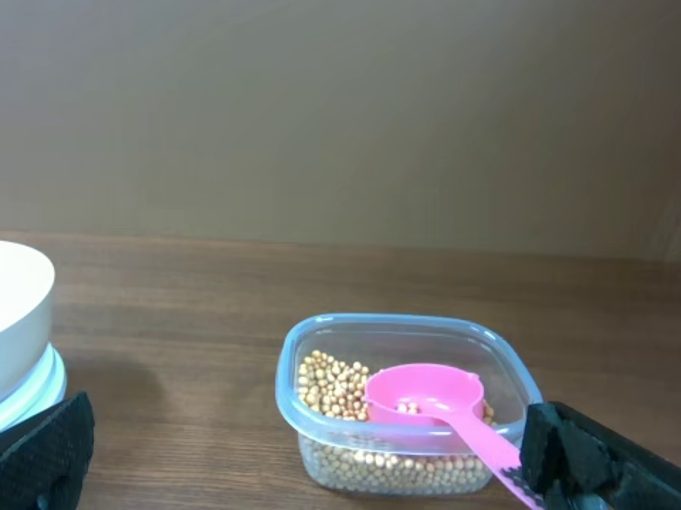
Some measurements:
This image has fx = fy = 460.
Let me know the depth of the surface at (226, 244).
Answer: 0.607 m
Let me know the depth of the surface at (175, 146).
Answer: 0.566 m
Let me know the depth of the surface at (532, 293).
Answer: 0.550 m
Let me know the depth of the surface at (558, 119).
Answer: 0.580 m
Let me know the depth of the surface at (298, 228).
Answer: 0.623 m
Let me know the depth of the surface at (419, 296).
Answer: 0.525 m
